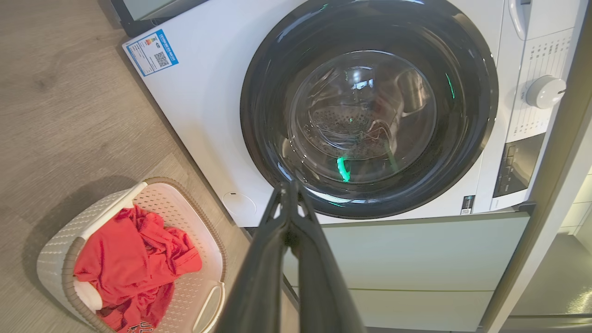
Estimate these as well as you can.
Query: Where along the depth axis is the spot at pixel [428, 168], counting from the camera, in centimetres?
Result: 47.4 cm
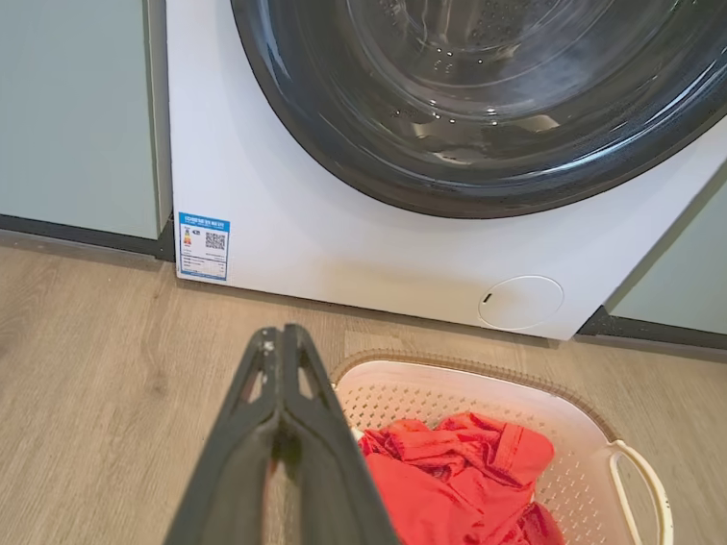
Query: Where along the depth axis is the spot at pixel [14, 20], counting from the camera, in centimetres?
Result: 42.3 cm
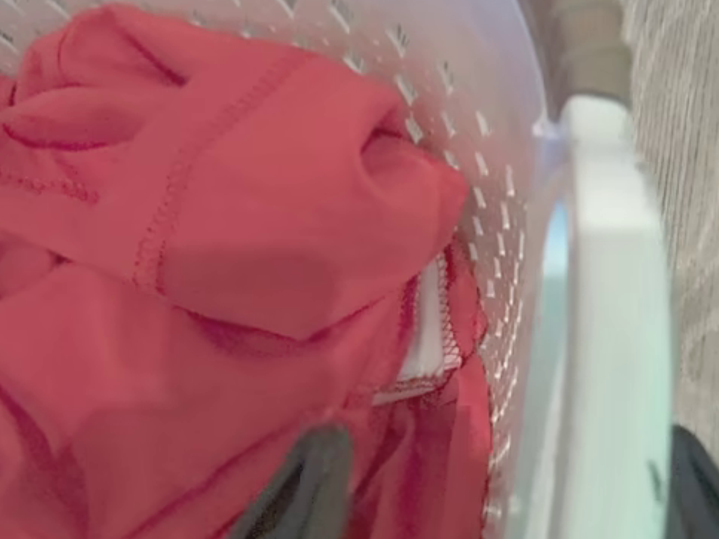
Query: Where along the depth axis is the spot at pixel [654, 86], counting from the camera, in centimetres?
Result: 25.1 cm
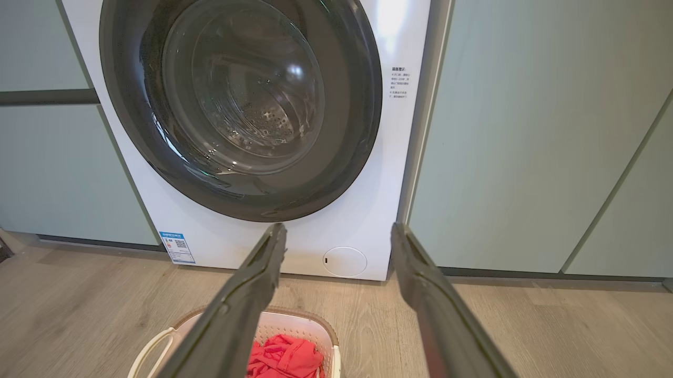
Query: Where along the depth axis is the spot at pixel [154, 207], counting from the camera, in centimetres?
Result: 62.6 cm
